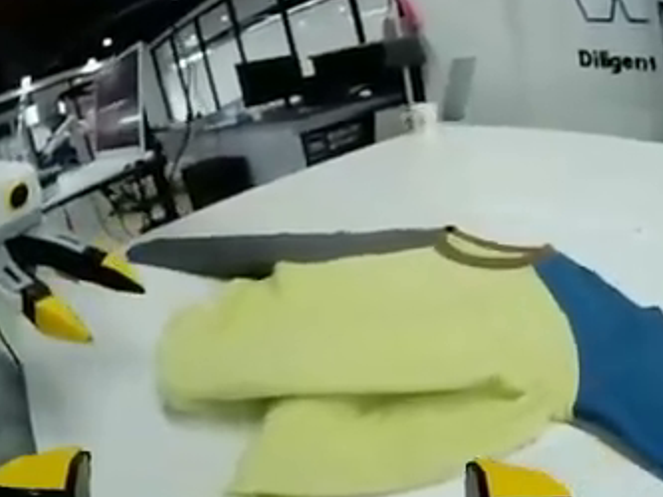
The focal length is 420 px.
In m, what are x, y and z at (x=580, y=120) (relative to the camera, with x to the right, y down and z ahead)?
(1.589, -0.809, 2.229)

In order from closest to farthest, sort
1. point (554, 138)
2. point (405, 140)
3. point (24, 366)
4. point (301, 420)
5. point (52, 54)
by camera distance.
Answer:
point (301, 420) < point (24, 366) < point (52, 54) < point (554, 138) < point (405, 140)

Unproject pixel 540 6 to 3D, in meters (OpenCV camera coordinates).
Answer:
(1.351, -1.492, 2.066)

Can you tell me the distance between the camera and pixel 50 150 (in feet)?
12.656

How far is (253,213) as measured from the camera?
0.697 metres

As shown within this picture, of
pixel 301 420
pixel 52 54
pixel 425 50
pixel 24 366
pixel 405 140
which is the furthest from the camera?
pixel 425 50

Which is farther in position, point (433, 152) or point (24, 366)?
point (433, 152)

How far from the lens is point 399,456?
0.213m

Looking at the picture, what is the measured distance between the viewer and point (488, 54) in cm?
231.1

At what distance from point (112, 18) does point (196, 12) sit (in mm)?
5356

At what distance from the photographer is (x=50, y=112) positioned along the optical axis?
4758 mm

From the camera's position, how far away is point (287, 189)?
2.641 ft

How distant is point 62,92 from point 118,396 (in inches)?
246.31

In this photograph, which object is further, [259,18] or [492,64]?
[259,18]

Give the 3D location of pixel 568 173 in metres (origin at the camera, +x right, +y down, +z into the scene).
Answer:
(0.404, -0.128, 0.624)

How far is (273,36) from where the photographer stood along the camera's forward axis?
14.579ft

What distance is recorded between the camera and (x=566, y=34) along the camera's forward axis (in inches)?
80.79

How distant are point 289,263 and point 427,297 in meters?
0.156

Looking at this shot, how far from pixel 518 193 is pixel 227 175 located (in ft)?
7.952

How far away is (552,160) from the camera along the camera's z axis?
0.710 meters

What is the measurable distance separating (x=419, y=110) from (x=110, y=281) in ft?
3.181

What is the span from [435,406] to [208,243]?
0.440 metres
